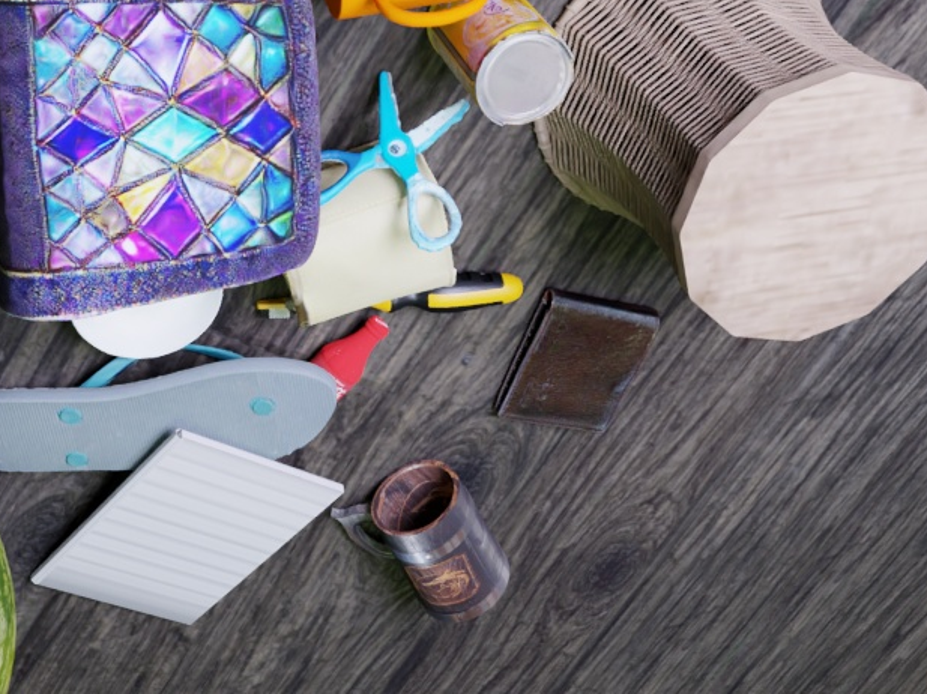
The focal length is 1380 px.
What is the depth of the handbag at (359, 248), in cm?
94.1
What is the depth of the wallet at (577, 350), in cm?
108.1
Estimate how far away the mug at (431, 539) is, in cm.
110.4
